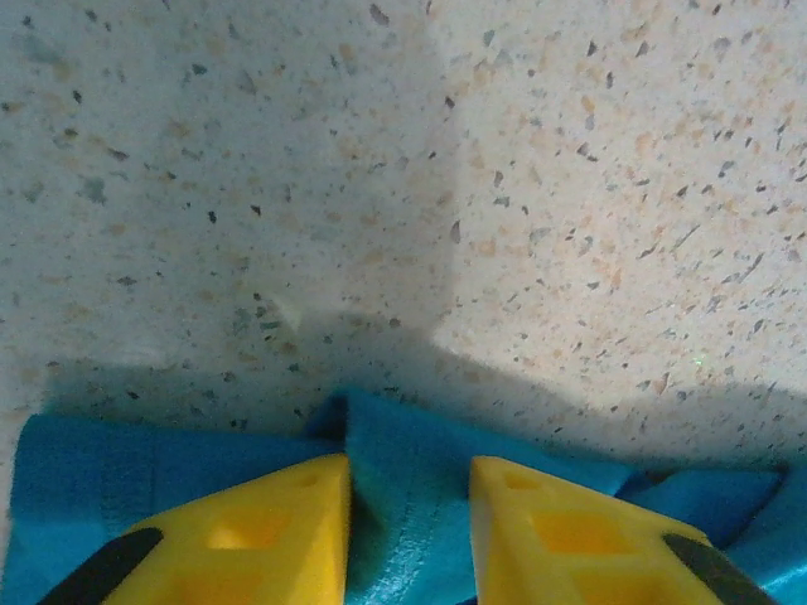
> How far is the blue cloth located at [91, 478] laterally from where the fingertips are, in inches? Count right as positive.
-2.1
